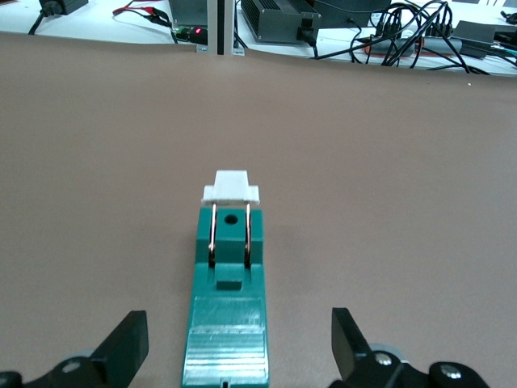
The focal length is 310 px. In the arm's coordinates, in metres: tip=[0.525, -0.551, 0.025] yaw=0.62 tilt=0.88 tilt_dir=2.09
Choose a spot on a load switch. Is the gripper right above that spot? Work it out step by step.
Load switch: at (229, 307)
Where the gripper would land: (240, 319)
Error right in the picture ≈ -0.007 m
Error up in the picture ≈ 0.006 m
Picture right, in the arm's axes = (cos(yaw), sin(yaw)) = (cos(0.62), sin(0.62)) = (0.814, 0.581)
Picture up, in the arm's axes = (-sin(yaw), cos(yaw)) = (-0.581, 0.814)
Move = error right * picture right + error up * picture up = -0.007 * (0.814, 0.581) + 0.006 * (-0.581, 0.814) = (-0.009, 0.001) m
Goal = tip + move = (0.525, -0.551) + (-0.009, 0.001) = (0.516, -0.550) m
Distance to move = sqrt((-0.009)^2 + 0.001^2) = 0.009 m
Lined up (within 0.02 m)? 0.009 < 0.02, so yes
